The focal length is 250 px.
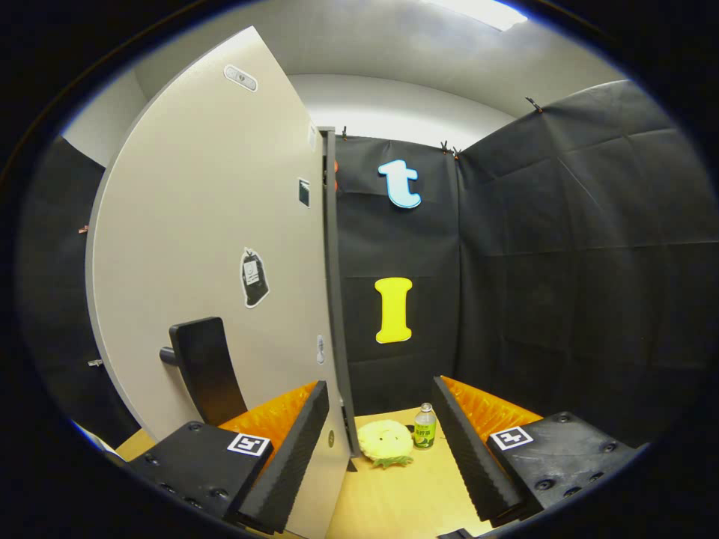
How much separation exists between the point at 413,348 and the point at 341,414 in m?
0.69

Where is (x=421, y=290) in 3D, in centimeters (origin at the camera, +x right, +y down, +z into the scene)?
(26.7, 10.2, 103.8)

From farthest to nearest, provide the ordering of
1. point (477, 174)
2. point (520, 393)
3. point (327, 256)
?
point (477, 174) > point (520, 393) > point (327, 256)

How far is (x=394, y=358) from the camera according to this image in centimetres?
100.0

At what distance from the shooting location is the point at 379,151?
103.3 cm

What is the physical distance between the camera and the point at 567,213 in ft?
1.78

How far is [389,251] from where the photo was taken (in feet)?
3.33

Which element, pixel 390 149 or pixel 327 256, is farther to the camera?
pixel 390 149

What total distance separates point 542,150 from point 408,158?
63.9 centimetres

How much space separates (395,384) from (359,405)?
20.6cm

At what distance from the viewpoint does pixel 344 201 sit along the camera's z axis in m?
0.99

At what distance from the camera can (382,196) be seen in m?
1.02

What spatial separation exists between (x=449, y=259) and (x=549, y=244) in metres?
0.49

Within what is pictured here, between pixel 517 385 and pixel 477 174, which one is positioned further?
pixel 477 174

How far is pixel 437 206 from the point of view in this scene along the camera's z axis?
1.07m

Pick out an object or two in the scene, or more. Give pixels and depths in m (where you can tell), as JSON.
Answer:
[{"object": "dark handle", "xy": [203, 367]}, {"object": "shoe cabinet door", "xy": [205, 246]}, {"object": "small bottle", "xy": [425, 427], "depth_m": 0.505}, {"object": "yellow pineapple-like toy", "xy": [384, 440], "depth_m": 0.485}]

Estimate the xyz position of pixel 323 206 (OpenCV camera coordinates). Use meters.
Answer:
(-0.065, -0.126, 0.415)

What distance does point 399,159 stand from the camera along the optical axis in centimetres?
105.2
